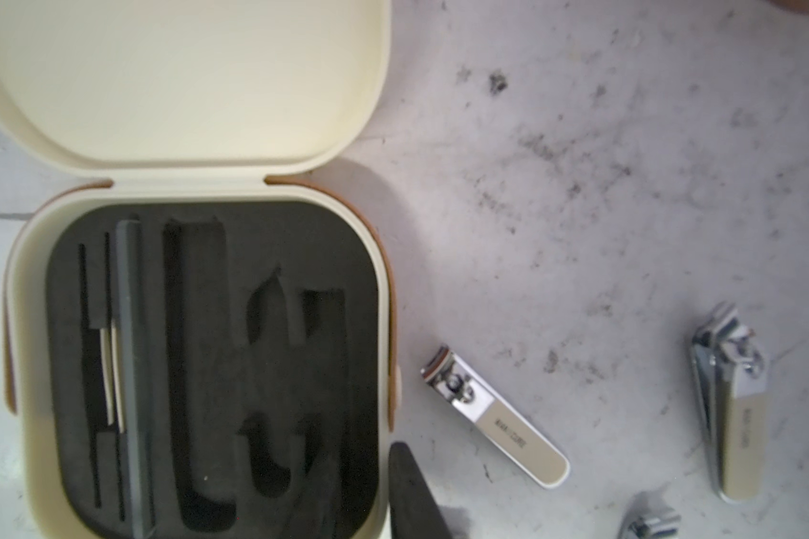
Prompt: Which way could the loose clippers at [498, 422] slide in the image and risk hitting the grey file at [134, 372], right or left?
[A] left [B] right
Response: A

Prompt: If the grey file at [134, 372] were pushed farther away from the gripper in the camera view, which side of the gripper would it end up on, right or left?
[A] right [B] left
Response: B

Prompt: In a vertically flipped version of this photo, is the cream case at [27, 298] on the right or left?
[A] right [B] left
Response: B

